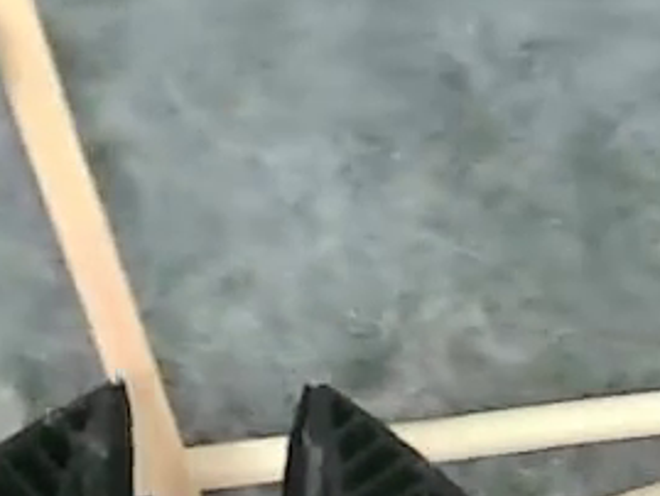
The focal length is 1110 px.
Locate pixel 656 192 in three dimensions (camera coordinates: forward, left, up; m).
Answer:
(0.161, -0.044, 0.008)

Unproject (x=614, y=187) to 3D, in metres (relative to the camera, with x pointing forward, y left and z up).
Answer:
(0.159, -0.038, 0.008)

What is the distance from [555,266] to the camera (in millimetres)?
162

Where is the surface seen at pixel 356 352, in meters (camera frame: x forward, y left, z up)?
(0.159, -0.004, -0.015)

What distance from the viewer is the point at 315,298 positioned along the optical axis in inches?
6.08

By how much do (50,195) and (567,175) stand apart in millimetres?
70

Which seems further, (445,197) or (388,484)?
(445,197)

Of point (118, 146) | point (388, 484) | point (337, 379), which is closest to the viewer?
point (388, 484)

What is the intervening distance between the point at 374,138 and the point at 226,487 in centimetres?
5.4

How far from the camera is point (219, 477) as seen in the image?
0.517 ft

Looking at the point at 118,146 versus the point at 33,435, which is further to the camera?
the point at 118,146

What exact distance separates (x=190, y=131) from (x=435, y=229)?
37 mm

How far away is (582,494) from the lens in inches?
7.06

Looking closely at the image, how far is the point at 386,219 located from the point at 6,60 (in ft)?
0.179

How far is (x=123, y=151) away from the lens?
139 millimetres

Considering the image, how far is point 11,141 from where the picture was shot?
0.442 feet

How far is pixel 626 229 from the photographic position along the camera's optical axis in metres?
0.162

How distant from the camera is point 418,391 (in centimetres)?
16.4

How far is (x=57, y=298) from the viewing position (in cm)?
14.4

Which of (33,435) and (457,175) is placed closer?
(33,435)

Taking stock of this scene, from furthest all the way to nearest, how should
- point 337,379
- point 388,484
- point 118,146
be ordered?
point 337,379, point 118,146, point 388,484

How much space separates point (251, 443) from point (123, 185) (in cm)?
4.2

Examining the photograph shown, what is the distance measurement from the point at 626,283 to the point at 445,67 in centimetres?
4.4
